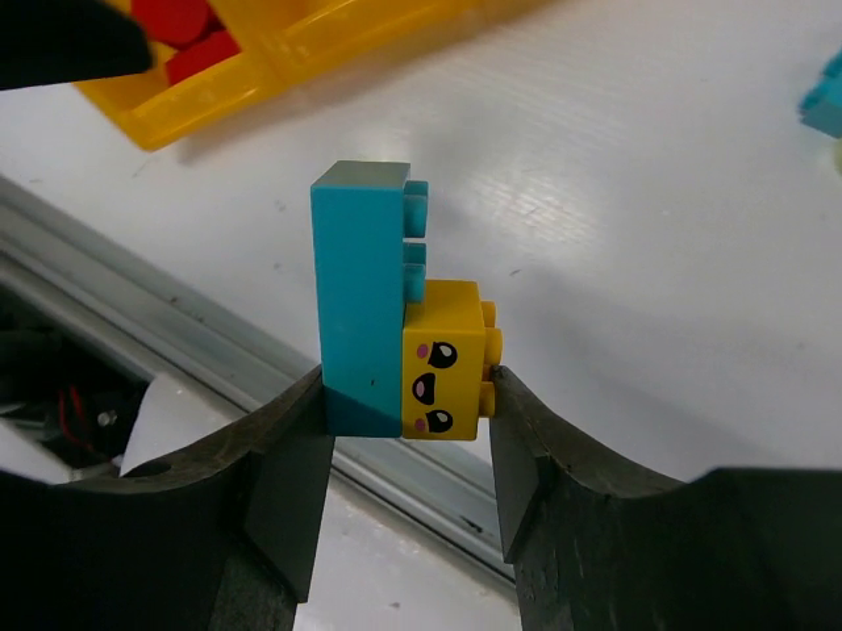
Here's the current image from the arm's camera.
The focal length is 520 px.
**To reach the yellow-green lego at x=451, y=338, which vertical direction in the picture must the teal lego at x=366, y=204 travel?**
Down.

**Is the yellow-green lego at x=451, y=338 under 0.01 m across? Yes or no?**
No.

